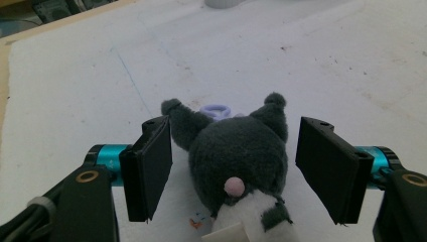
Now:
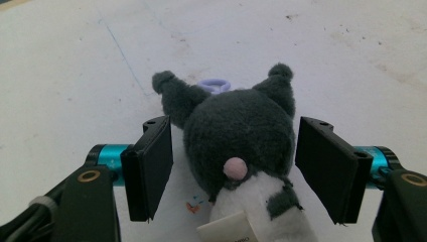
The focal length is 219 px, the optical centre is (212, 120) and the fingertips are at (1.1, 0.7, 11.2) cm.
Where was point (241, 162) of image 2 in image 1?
[239, 181]
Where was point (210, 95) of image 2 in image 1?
[213, 121]
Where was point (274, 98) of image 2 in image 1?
[269, 124]
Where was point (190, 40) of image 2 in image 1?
[194, 68]
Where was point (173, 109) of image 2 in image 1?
[180, 133]
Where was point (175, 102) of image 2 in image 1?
[182, 127]
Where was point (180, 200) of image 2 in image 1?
[184, 216]
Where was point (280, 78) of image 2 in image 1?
[274, 106]
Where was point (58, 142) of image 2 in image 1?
[72, 161]
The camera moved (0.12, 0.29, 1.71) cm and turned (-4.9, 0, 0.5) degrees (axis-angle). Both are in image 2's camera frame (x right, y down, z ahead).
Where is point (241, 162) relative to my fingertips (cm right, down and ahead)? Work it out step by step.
Same point in image 1: (239, 181)
Lens distortion: small
Without the rotation = (239, 181) rotated by (4.9, 0, -0.5) degrees = (239, 161)
Disparity in x = 239 − 241 = -2 px, too small to triangulate
Depth ≈ 9.5 cm
Right of the camera = (x − centre x) × depth / focal length = (241 − 212) × 9.5 / 219 = 1.3 cm
Down from the camera = (y − centre y) × depth / focal length = (162 − 120) × 9.5 / 219 = 1.8 cm
From the fingertips = (right, down, depth) − fingertips = (1.3, 1.8, 9.5) − (1.1, 0.7, 11.2) = (0.2, 1.1, -1.7) cm
Would the fingertips close on that exact spot? yes
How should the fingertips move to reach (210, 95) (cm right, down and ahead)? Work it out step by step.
Same point in image 1: (213, 121)
Lens distortion: small
Without the rotation = (213, 121) rotated by (4.9, 0, -0.5) degrees = (213, 102)
Disparity in y = 102 − 95 = 7 px, too small to triangulate
Depth ≈ 12.7 cm
Right of the camera = (x − centre x) × depth / focal length = (210 − 212) × 12.7 / 219 = -0.1 cm
Down from the camera = (y − centre y) × depth / focal length = (95 − 120) × 12.7 / 219 = -1.4 cm
From the fingertips = (right, down, depth) − fingertips = (-0.1, -1.4, 12.7) − (1.1, 0.7, 11.2) = (-1.2, -2.1, 1.5) cm
Would the fingertips close on that exact spot? no
